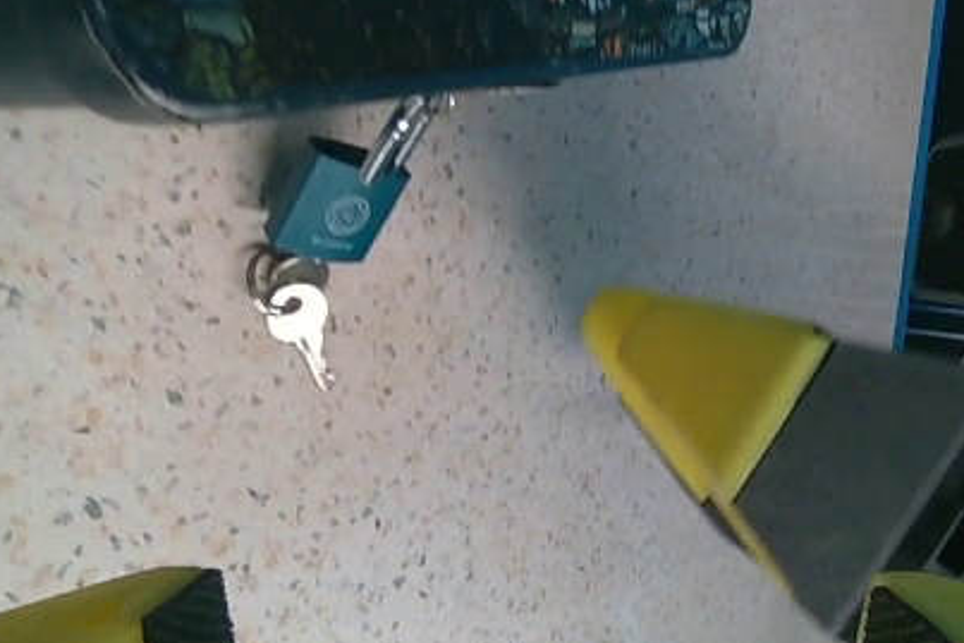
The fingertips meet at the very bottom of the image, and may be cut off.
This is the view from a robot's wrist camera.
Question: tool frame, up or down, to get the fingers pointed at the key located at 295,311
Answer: To aim directly at the key located at 295,311, the end effector must shift, in its own frame, down.

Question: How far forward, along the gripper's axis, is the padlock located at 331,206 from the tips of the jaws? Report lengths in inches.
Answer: The along-axis distance from the fingertips to the padlock located at 331,206 works out to 4.5 inches.

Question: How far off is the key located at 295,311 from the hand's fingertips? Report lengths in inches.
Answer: Distance from the claw tips to the key located at 295,311 is estimated at 5.2 inches.

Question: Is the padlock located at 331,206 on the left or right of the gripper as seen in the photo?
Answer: Compared with the jaws, the padlock located at 331,206 is off to the left.

